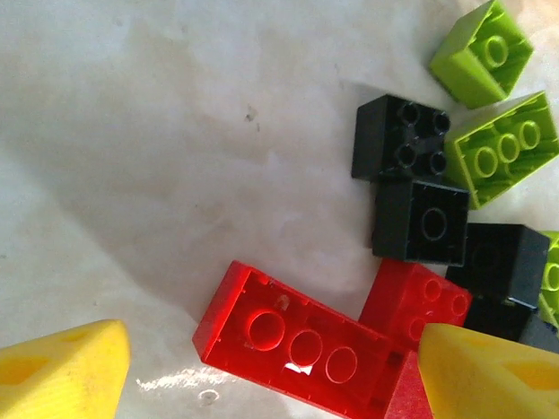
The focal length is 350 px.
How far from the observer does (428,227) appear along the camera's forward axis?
0.461 feet

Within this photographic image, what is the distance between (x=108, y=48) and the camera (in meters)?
0.115

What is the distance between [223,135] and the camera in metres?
0.130

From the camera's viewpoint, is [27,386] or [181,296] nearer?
[27,386]

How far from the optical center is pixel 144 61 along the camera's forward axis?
0.391 ft

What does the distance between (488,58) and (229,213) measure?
129 mm

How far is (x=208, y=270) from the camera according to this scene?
5.00 inches

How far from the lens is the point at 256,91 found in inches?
5.30

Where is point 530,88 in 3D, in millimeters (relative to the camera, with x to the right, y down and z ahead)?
(139, -67, 197)

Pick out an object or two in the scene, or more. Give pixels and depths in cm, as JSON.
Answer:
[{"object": "long red brick", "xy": [300, 347], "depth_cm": 12.5}]

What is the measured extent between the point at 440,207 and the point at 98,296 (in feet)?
0.424

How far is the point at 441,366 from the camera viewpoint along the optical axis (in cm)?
8.4

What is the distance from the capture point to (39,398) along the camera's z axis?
0.058m

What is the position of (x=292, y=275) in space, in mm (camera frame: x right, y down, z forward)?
(5, 26, 140)

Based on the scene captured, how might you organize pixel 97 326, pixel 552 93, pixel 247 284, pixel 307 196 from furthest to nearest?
1. pixel 552 93
2. pixel 307 196
3. pixel 247 284
4. pixel 97 326

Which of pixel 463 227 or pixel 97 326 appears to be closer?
pixel 97 326

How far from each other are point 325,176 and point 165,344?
0.088 meters

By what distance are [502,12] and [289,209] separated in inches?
4.99
